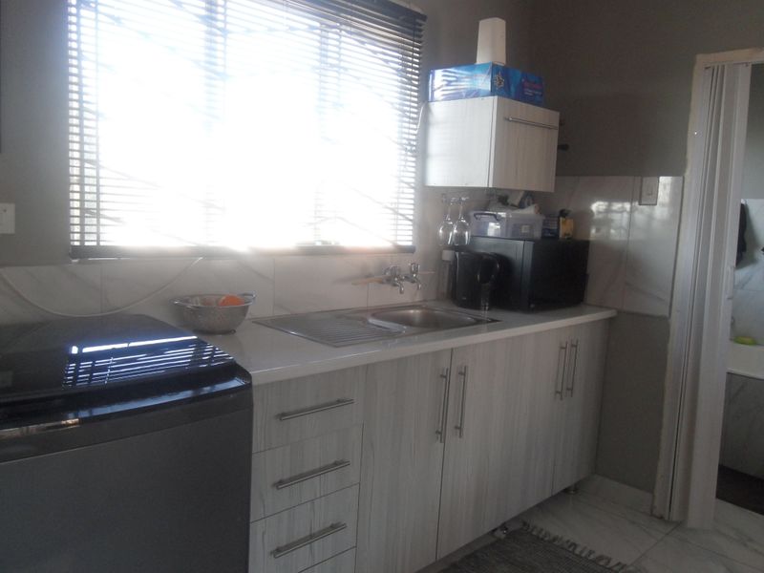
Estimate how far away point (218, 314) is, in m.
1.84
